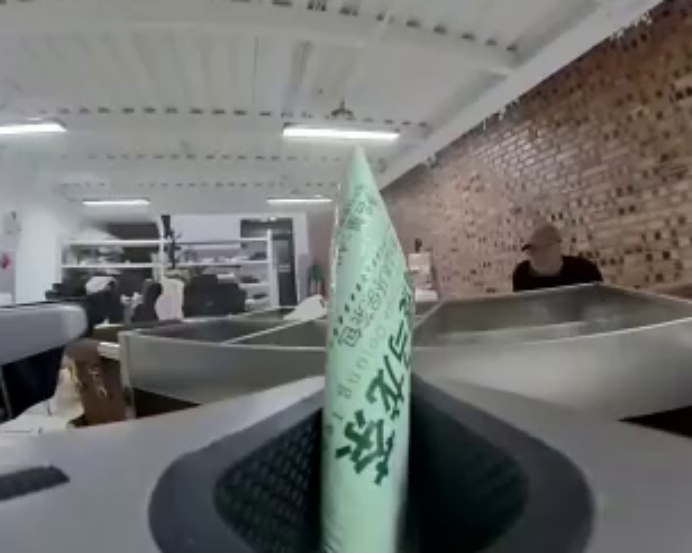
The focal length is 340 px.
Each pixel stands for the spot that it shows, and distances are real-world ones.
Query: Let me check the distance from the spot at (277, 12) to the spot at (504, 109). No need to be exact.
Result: 2.1m
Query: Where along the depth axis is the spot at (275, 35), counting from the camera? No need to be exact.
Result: 1.9m
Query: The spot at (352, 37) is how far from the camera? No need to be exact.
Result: 2.0m
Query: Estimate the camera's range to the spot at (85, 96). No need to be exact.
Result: 2.7m
